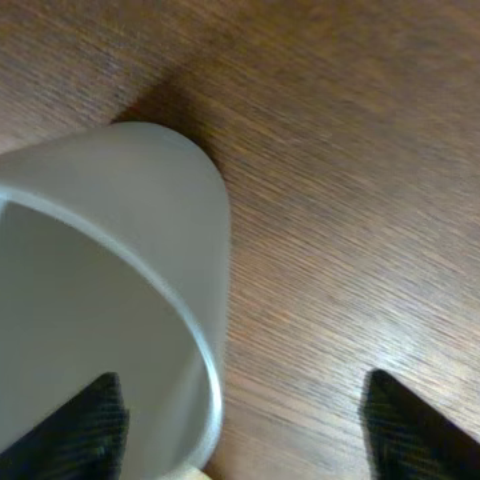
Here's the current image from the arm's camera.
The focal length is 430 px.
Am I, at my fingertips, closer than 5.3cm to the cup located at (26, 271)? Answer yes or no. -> no
